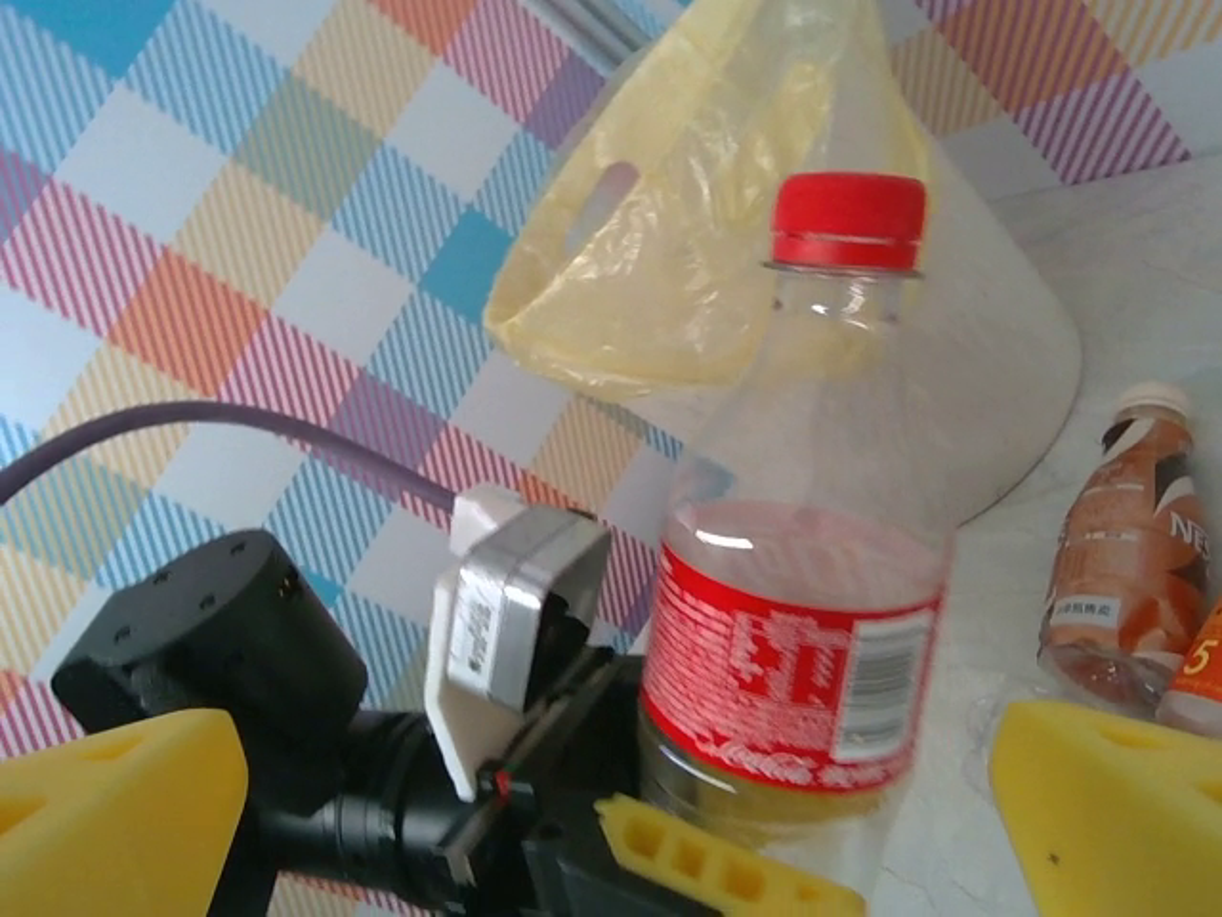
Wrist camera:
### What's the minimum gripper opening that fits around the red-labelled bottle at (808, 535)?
About 6.0 cm.

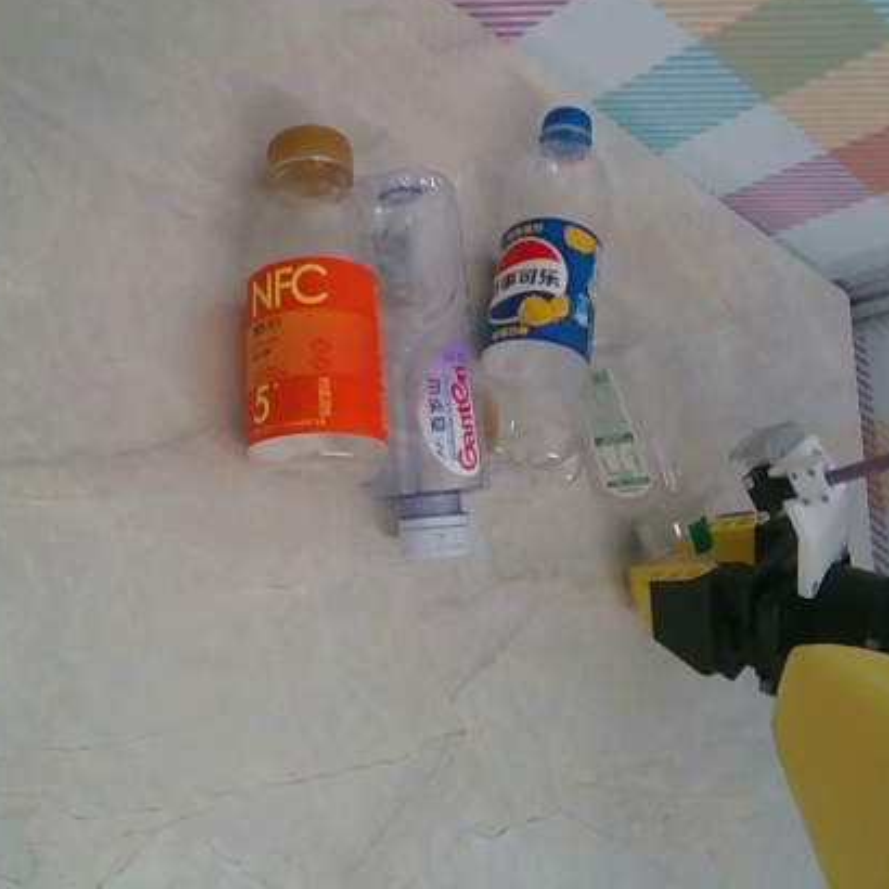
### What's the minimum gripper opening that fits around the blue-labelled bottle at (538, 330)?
About 5.3 cm.

